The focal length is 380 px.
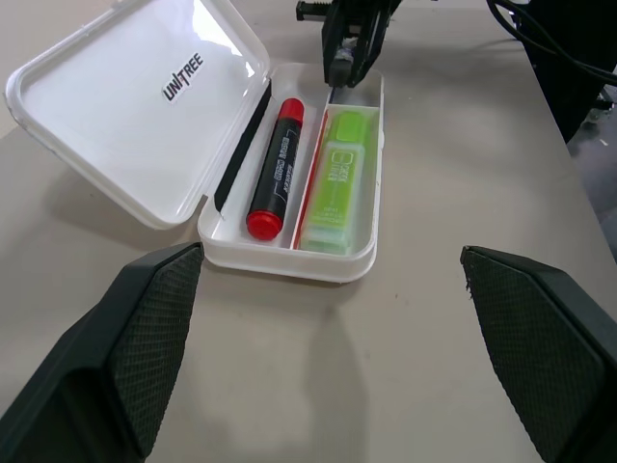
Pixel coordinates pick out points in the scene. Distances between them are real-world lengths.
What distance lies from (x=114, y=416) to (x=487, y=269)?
8.3cm

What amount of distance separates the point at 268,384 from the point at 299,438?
0.079 feet

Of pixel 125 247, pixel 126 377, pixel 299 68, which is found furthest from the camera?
pixel 299 68

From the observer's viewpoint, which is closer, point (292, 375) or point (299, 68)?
point (292, 375)

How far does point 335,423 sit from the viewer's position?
143mm

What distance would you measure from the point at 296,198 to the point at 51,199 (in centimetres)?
15.4

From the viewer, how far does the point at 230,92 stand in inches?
9.94

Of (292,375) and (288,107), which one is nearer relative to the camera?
(292,375)

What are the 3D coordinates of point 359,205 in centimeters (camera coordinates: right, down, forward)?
(2.7, -1.5, 20.3)

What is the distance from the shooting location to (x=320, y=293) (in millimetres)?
183

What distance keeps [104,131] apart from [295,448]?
6.17 inches

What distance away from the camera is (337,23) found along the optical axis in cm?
26.0

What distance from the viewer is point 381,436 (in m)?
0.139

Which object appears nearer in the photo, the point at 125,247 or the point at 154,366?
the point at 154,366

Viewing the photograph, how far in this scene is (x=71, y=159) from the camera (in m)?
0.154

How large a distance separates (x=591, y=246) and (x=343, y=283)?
13.7cm

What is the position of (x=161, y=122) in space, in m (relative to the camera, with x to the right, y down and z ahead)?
(-0.078, -0.058, 0.198)

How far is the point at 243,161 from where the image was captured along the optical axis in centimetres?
23.7

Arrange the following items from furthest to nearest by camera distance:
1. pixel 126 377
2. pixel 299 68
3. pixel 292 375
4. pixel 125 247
pixel 299 68, pixel 125 247, pixel 292 375, pixel 126 377

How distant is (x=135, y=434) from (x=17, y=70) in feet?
0.489

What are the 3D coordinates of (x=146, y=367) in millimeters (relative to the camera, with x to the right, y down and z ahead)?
(-29, 24, 68)

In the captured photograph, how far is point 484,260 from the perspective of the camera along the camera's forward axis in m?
0.093

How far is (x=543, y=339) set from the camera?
0.227 feet
